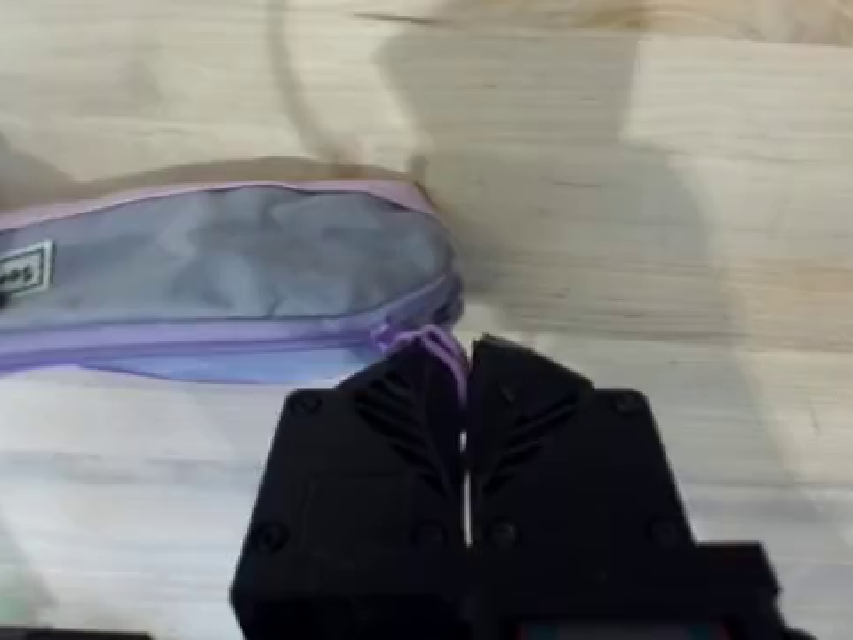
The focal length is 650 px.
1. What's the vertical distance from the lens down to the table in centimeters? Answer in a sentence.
The camera is 27.2 cm above the table.
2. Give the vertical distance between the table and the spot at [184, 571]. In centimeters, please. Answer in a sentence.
Relative to the table, the height of the spot at [184, 571] is 0.0 cm.
